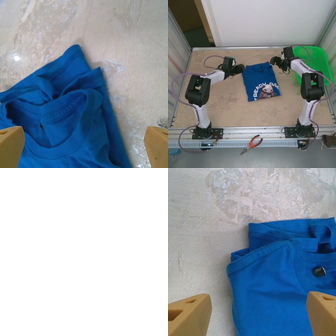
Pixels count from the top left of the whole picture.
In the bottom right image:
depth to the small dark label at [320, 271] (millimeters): 223
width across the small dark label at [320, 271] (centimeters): 2
